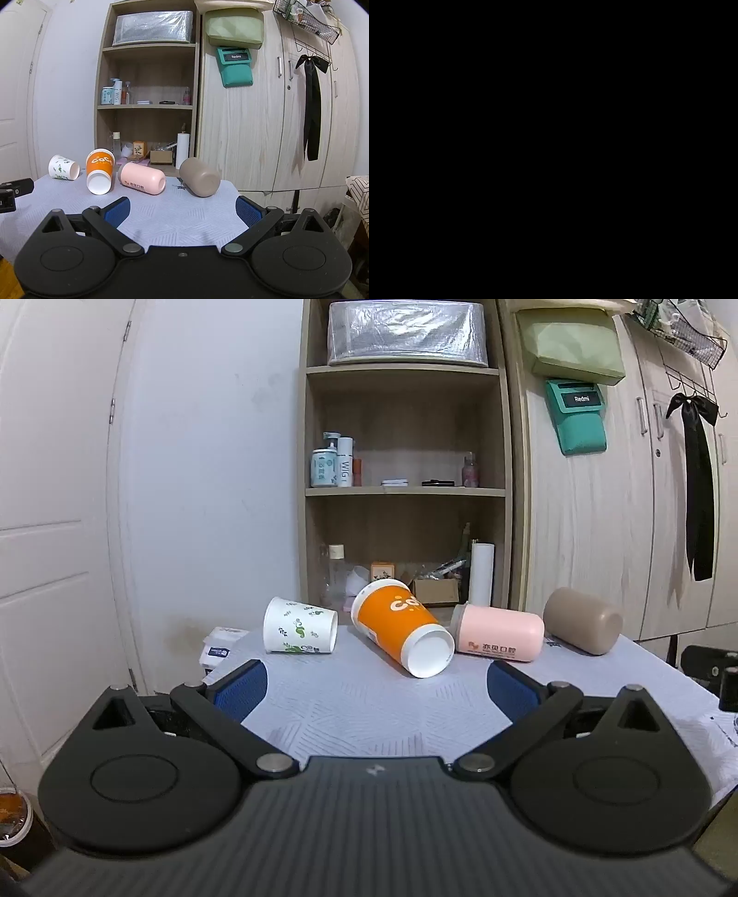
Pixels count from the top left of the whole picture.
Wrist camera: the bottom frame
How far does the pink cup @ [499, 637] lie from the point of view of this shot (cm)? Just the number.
39

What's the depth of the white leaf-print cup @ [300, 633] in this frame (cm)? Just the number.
39

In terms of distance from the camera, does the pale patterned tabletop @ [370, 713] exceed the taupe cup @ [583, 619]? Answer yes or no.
No.

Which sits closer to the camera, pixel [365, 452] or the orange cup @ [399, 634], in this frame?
orange cup @ [399, 634]

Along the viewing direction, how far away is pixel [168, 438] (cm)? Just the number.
106

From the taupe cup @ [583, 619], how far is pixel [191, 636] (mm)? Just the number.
1308

